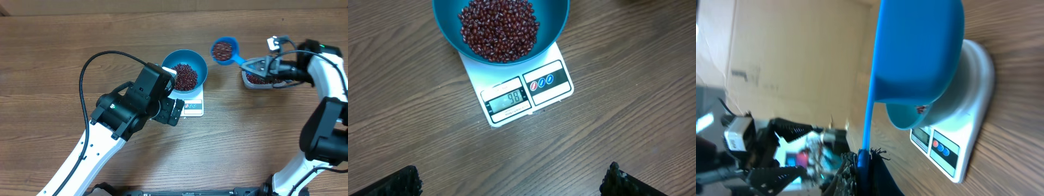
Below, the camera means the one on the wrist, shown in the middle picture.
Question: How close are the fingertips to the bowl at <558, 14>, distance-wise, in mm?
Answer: ~240 millimetres

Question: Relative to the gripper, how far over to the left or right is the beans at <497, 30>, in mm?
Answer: Left 25 millimetres

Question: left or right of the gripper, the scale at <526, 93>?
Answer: Right

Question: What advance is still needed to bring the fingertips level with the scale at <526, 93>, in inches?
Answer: ~8.9 inches

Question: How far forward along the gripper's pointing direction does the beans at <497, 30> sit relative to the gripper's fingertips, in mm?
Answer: ~231 millimetres

